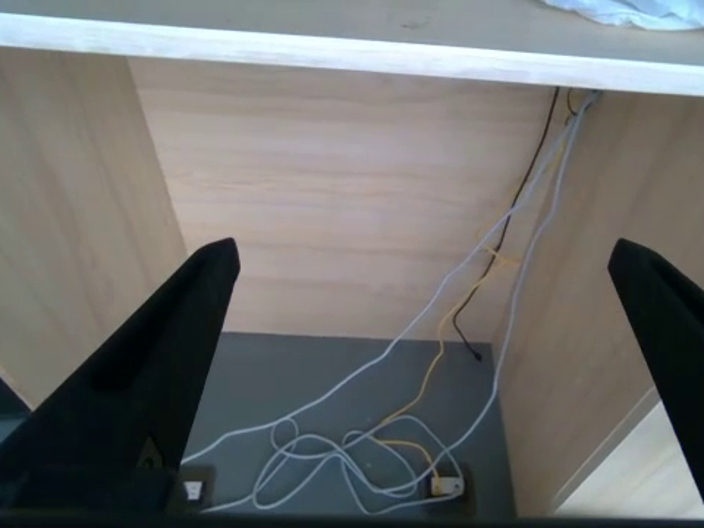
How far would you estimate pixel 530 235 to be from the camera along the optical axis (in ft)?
3.573

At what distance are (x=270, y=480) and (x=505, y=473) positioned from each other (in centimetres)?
56.1

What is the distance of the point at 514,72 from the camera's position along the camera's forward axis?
236 millimetres

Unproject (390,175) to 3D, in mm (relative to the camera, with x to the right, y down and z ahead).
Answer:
(84, -177, 1021)

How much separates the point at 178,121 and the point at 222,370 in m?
0.678

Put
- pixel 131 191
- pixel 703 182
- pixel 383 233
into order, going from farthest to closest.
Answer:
pixel 383 233 → pixel 131 191 → pixel 703 182

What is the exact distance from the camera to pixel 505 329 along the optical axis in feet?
4.128

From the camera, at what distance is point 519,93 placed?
0.871 metres

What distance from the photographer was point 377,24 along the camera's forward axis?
0.249m

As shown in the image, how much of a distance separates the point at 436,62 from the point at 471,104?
711 millimetres

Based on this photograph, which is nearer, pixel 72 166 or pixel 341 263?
pixel 72 166

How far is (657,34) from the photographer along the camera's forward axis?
0.925ft

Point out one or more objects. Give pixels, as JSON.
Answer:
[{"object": "cables", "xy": [409, 440]}]

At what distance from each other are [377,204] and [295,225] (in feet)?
0.636

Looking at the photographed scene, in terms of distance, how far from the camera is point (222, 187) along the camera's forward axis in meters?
1.073

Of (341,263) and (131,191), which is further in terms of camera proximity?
(341,263)

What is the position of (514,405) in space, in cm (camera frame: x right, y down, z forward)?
(39.4, 34.4, 116.4)

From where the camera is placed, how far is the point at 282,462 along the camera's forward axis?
120.2 cm
